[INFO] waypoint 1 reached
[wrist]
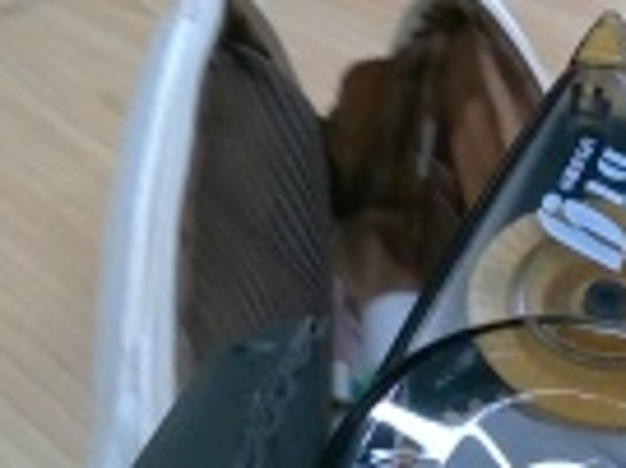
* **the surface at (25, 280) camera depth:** 0.348 m
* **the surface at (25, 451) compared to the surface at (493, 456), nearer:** the surface at (493, 456)
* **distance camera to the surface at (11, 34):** 0.469 m
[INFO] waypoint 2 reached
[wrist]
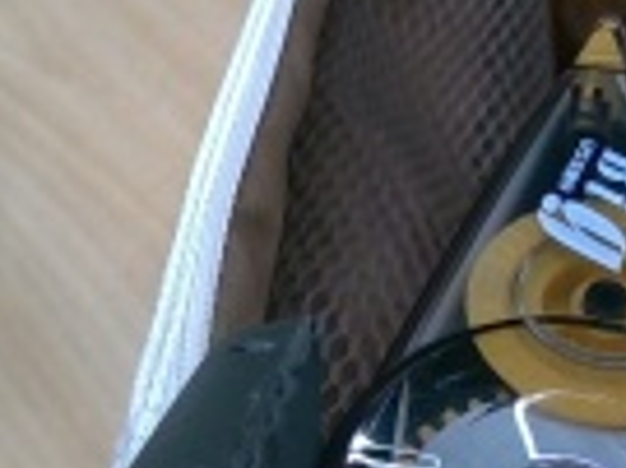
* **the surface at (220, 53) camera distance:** 0.329 m
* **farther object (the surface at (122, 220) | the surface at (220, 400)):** the surface at (122, 220)
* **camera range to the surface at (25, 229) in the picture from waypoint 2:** 0.295 m
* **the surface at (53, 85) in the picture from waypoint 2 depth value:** 0.338 m
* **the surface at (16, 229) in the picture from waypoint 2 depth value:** 0.296 m
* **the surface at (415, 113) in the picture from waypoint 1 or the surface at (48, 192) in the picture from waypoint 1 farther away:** the surface at (48, 192) in the picture from waypoint 1
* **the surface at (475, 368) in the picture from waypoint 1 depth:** 0.087 m
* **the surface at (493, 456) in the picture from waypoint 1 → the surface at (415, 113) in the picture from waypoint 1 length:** 0.231 m
